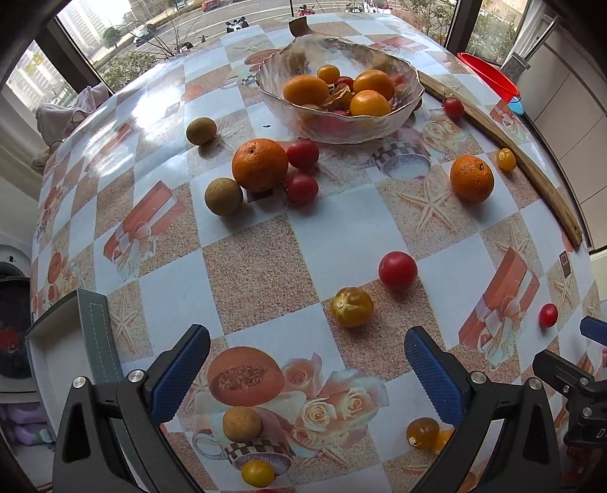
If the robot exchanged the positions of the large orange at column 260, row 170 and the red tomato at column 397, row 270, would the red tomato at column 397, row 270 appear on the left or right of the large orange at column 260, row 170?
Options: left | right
left

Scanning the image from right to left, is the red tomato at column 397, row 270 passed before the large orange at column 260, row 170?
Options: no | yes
yes

